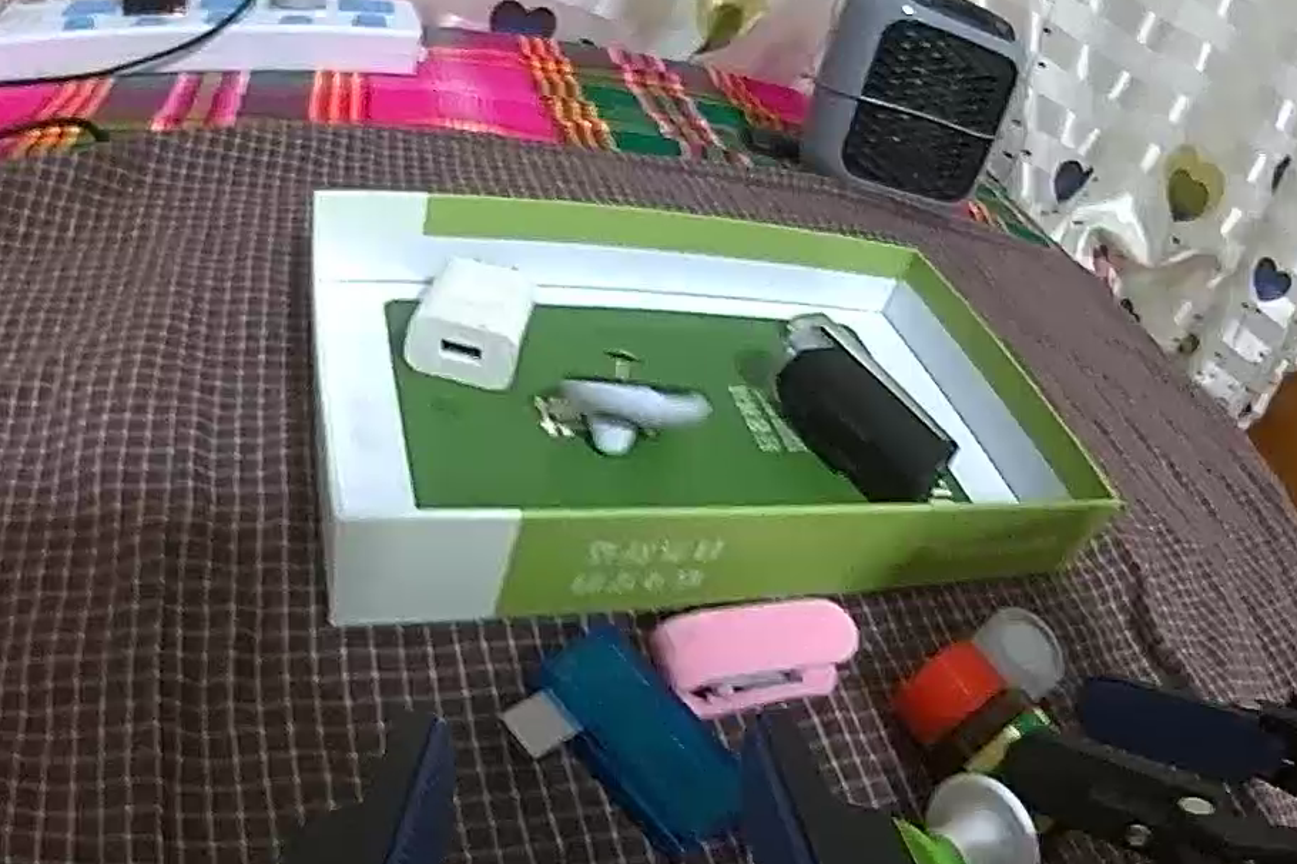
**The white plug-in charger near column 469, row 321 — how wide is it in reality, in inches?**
1.2 inches

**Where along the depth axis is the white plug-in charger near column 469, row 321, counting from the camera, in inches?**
9.8 inches

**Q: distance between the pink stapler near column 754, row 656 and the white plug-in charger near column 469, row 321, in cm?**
12.6 centimetres

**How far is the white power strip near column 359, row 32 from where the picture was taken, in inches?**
16.3 inches

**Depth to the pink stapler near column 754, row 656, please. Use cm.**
19.4 centimetres

